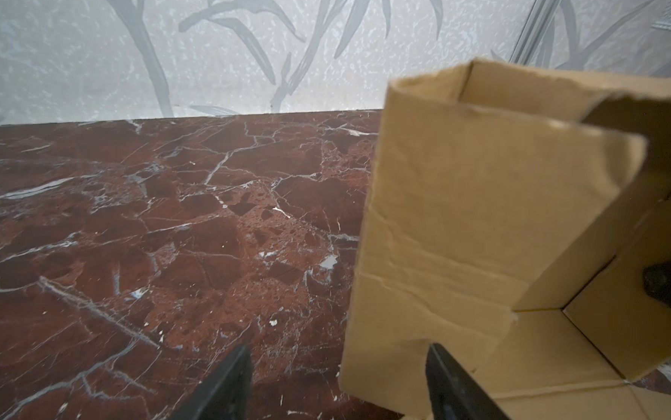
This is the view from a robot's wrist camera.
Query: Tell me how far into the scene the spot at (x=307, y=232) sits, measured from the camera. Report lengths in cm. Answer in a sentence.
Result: The distance from the camera to the spot at (x=307, y=232) is 29.3 centimeters.
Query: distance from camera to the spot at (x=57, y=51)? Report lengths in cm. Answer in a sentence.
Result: The camera is separated from the spot at (x=57, y=51) by 40.8 centimeters.
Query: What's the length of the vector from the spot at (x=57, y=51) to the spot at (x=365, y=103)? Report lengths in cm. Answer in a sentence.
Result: The straight-line distance between the spot at (x=57, y=51) and the spot at (x=365, y=103) is 54.6 centimeters.
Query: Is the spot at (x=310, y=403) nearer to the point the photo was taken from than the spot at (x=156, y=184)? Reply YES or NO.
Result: YES
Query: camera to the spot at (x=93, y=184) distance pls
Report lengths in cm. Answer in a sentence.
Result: The depth of the spot at (x=93, y=184) is 32.4 centimeters.
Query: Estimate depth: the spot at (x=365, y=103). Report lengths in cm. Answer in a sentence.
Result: The spot at (x=365, y=103) appears at a camera distance of 60.7 centimeters.
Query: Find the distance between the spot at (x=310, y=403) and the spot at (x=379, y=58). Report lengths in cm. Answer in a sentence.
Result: The spot at (x=310, y=403) and the spot at (x=379, y=58) sit about 59.0 centimeters from each other.
